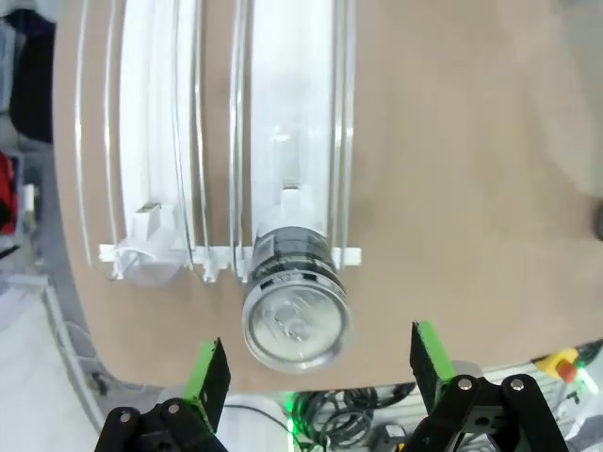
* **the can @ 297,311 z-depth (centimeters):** 16.1
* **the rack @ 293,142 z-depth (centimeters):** 27.0
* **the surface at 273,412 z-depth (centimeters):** 50.1
